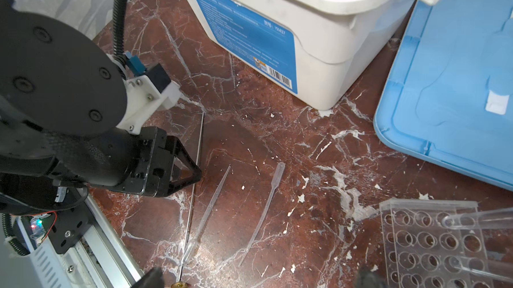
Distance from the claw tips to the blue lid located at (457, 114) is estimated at 12 inches.
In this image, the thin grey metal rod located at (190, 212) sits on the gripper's left.
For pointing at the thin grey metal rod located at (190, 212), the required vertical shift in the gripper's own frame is down.
